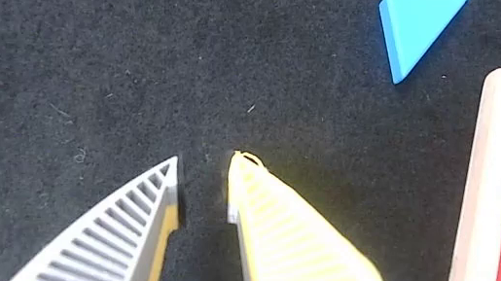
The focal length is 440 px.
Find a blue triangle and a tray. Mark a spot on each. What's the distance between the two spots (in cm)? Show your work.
Blue triangle: pixel (415, 31), depth ≈ 16.3 cm
Tray: pixel (488, 196), depth ≈ 14.7 cm
Gap across the image ≈ 6.0 cm
Depth gap = 16.3 - 14.7 = 1.6 cm
Straight-line distance = sqrt(gap across the image^2 + depth gap^2) = sqrt(6.0^2 + 1.6^2) = 6.2 cm
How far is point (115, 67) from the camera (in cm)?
16.6
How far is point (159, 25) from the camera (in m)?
0.172
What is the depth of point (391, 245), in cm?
15.0
